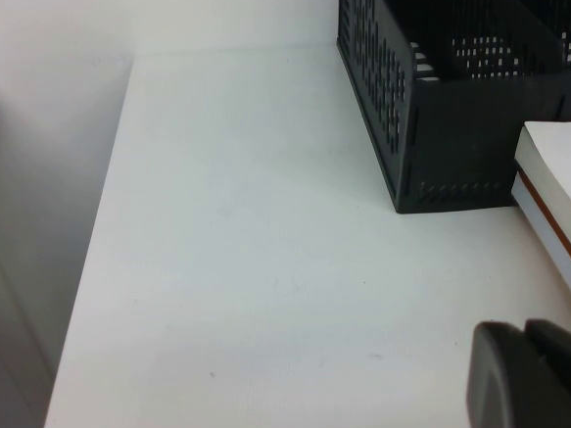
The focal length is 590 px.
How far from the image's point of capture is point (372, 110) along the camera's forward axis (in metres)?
0.451

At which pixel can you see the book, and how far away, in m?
(566, 151), 0.340 m

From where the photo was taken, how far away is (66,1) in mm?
537

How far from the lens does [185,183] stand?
1.380 feet

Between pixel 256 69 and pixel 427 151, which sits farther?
pixel 256 69

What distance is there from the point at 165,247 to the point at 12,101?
0.325 meters

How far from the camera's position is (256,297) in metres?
0.337

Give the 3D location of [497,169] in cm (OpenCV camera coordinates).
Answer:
(13.4, -2.8, 37.9)

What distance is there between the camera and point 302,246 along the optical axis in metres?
0.368

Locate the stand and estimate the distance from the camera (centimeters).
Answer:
(434,137), 36.0 centimeters

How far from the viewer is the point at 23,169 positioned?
0.642 metres

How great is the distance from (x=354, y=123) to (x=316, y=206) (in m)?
0.110

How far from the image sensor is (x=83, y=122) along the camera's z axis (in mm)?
615

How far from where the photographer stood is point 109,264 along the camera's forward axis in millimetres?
359

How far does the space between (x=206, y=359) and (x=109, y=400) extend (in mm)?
50

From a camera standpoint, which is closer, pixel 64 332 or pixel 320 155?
pixel 320 155

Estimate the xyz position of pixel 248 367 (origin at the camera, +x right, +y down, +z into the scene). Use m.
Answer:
(-0.019, 0.078, 0.300)

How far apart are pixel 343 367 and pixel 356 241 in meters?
0.096

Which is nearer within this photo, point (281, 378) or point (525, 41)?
point (281, 378)
